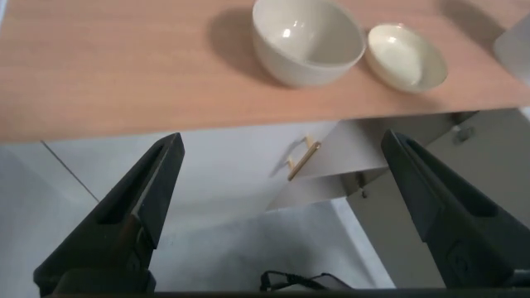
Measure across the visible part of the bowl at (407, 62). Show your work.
Physical span: about 13.9 cm
Edges: (368, 36), (440, 84)
Span in the image = sqrt((440 - 368)^2 + (84 - 36)^2) = 87 px
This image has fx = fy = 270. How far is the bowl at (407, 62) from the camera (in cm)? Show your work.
Distance = focal length * physical span / span in the image = 270 * 13.9 / 87 = 43.1 cm
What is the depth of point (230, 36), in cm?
34.2
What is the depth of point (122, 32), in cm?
29.1
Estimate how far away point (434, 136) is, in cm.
66.7
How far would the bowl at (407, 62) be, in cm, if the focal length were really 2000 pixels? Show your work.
Distance = focal length * physical span / span in the image = 2000 * 13.9 / 87 = 319.5 cm
